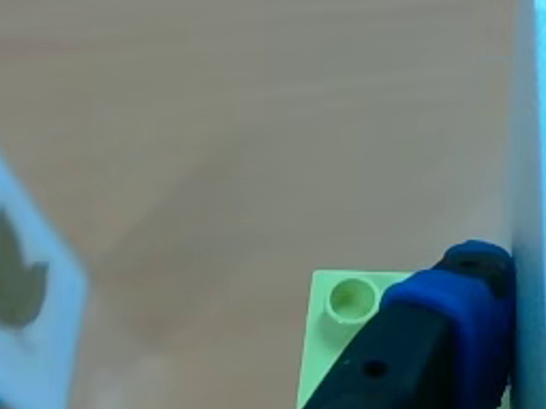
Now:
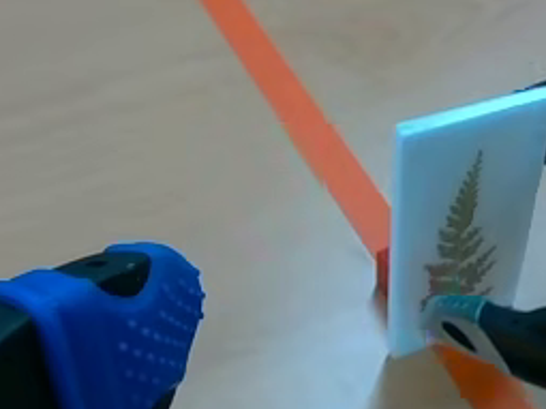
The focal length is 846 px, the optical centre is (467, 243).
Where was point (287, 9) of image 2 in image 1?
out of view
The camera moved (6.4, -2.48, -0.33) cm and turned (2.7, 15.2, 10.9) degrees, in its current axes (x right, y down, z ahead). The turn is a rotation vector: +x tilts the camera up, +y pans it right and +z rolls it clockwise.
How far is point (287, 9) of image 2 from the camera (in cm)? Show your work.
In image 1: out of view, so can't triangulate
Depth by eye: about 42.9 cm
